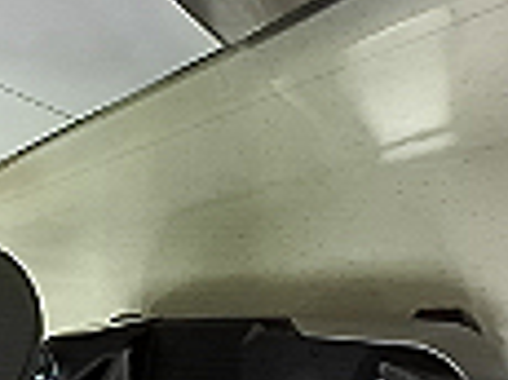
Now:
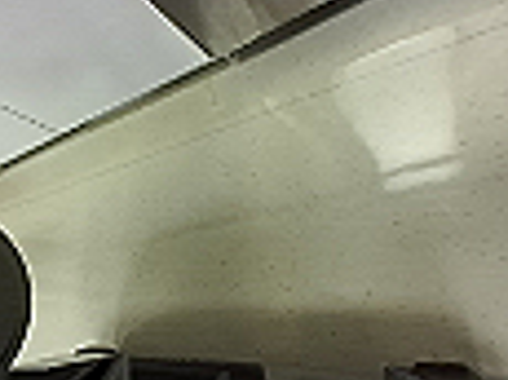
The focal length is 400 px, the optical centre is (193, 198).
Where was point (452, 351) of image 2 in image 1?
[449, 298]
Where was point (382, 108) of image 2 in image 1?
[383, 87]
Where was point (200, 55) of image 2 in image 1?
[214, 43]
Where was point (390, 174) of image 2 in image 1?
[392, 147]
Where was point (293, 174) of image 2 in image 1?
[303, 151]
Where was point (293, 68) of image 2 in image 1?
[300, 52]
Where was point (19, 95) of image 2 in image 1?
[42, 85]
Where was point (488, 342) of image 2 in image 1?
[480, 290]
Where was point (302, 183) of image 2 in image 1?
[312, 158]
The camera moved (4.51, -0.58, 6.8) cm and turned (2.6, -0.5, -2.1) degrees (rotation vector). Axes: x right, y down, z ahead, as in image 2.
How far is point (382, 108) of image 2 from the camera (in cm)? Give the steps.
In image 1: (383, 87)
Lens distortion: small
Corrected for the turn = (383, 87) rotated by (-2.6, 0.5, 2.1) degrees = (389, 113)
Shift in x = 389 - 382 = 7 px, too small to triangulate
Estimated depth ≈ 66.7 cm
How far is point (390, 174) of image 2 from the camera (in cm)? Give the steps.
In image 1: (392, 147)
Lens distortion: small
Corrected for the turn = (392, 147) rotated by (-2.6, 0.5, 2.1) degrees = (397, 173)
Shift in x = 397 - 390 = 7 px, too small to triangulate
Estimated depth ≈ 63.6 cm
